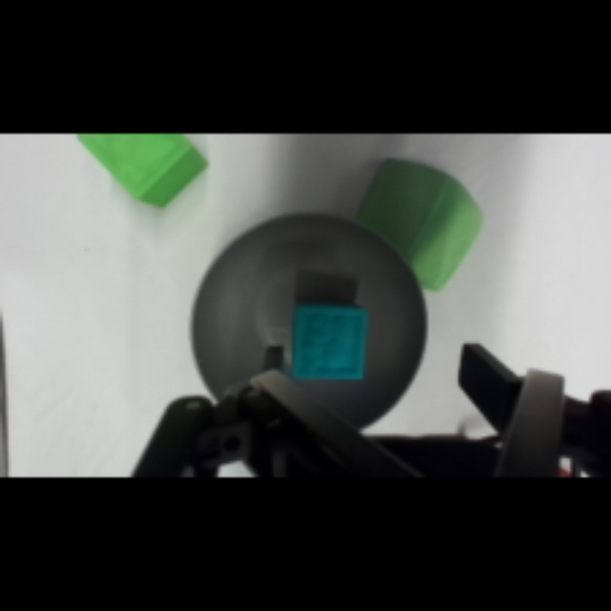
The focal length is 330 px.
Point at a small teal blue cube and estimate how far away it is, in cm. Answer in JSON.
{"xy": [328, 342], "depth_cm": 24.9}
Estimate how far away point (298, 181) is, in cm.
28.7
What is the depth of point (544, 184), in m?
0.302
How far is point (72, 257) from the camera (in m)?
0.285
